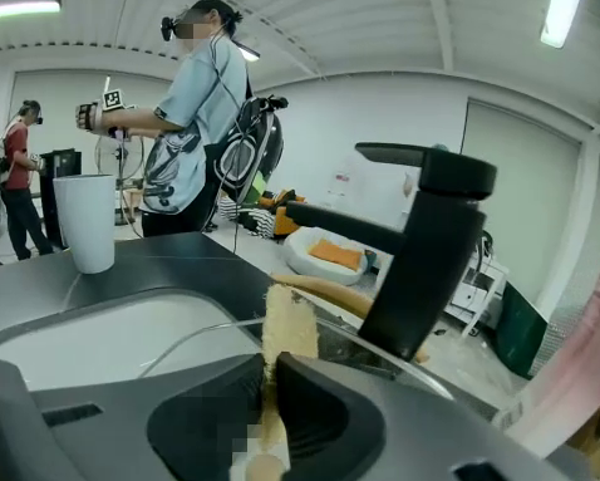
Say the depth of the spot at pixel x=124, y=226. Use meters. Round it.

2.0

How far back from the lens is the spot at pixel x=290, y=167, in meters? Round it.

3.1

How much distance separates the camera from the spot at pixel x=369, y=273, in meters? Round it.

2.4

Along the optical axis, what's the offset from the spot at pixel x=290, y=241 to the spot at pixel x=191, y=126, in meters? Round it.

-1.6

